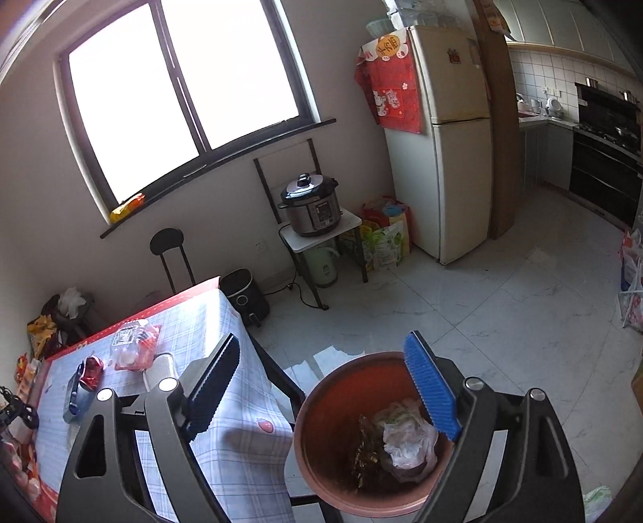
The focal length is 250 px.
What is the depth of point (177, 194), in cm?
116.3
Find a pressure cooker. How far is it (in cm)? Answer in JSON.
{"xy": [312, 205], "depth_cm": 111.2}
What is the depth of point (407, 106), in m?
0.985
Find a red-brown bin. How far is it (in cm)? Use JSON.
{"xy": [322, 451], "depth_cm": 30.7}
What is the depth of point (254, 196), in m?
1.370
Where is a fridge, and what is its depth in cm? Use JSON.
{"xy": [446, 141], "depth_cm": 94.6}
